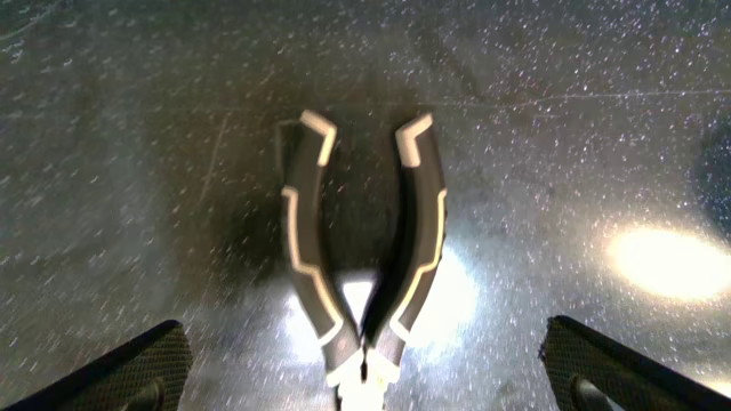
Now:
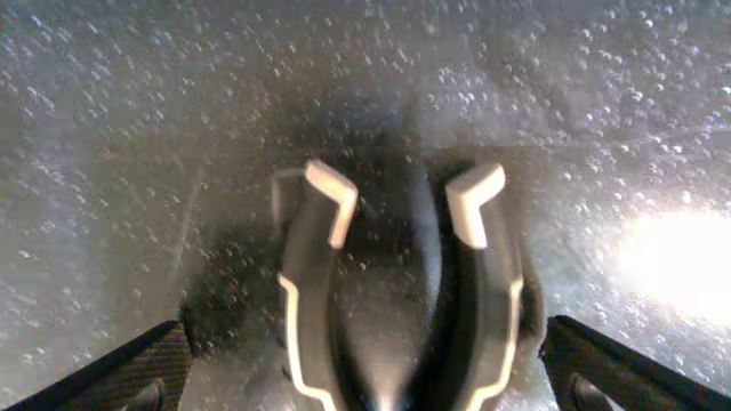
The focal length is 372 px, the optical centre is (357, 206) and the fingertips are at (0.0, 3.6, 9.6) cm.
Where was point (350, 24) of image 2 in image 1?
[329, 21]
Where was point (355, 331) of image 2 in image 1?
[335, 238]
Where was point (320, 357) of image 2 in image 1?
[313, 244]
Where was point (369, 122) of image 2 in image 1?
[343, 87]
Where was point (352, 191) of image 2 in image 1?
[333, 128]
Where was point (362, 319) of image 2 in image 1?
[339, 229]
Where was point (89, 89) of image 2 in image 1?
[146, 60]
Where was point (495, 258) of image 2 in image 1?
[427, 173]
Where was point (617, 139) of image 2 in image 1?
[508, 102]
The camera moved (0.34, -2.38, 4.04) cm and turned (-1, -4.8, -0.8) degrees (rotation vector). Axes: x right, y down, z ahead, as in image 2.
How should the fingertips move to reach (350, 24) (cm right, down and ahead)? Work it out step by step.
In image 1: (329, 21)
Lens distortion: small
With the camera's turn undone = (329, 21) rotated by (1, 4.8, 0.8) degrees = (363, 13)
Disparity in x = 363 - 350 = 13 px
Pixels from centre = 363 - 357 = 6 px
Depth = (focal length * move right - pixels from centre * move ahead) / disparity = (372 * 0.34 - 6 * 4.04) / 13 = (126.48 - 24.24) / 13 = 102.24 / 13 = 7.9 cm
Right of the camera = (x - centre x) * depth / focal length = (350 - 357) * 7.9 / 372 = -0.1 cm
Down from the camera = (y - centre y) * depth / focal length = (24 - 206) * 7.9 / 372 = -3.9 cm
Offset = (right, down, depth) - fingertips = (-0.1, -3.9, 7.9) - (0.0, 3.6, 9.6) = (-0.1, -7.5, -1.7) cm
Would closing now pinch that exact spot? no
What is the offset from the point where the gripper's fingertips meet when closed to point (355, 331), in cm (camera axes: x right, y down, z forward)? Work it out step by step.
In image 1: (335, 238)
Lens distortion: small
With the camera's turn undone = (335, 238) rotated by (1, 4.8, 0.8) degrees = (366, 231)
Disparity in y = 231 - 331 = -100 px
Pixels from centre = 231 - 206 = 25 px
Depth = (focal length * move down - pixels from centre * move ahead) / disparity = (372 * (-2.38) - 25 * 4.04) / (-100) = (-885.36 - 101) / (-100) = -986.36 / (-100) = 9.9 cm
Right of the camera = (x - centre x) * depth / focal length = (355 - 357) * 9.9 / 372 = -0.1 cm
Down from the camera = (y - centre y) * depth / focal length = (331 - 206) * 9.9 / 372 = 3.3 cm
Offset = (right, down, depth) - fingertips = (-0.1, 3.3, 9.9) - (0.0, 3.6, 9.6) = (-0.1, -0.3, 0.3) cm
Would closing now pinch that exact spot? yes
